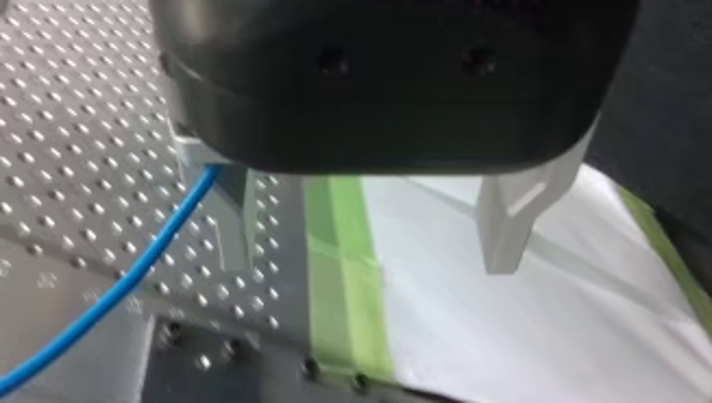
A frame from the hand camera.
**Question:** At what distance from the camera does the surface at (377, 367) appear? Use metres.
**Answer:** 0.362 m, roughly.

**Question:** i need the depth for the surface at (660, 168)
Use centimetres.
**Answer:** Roughly 79.1 cm from the viewpoint.

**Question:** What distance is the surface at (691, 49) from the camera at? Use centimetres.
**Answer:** Roughly 72.9 cm.

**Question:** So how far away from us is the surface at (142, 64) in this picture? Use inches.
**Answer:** 17.9 in, roughly.

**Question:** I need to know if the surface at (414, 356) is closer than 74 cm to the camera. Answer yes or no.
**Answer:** yes

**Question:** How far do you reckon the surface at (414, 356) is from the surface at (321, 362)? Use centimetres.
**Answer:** Best guess: 6.9 cm.

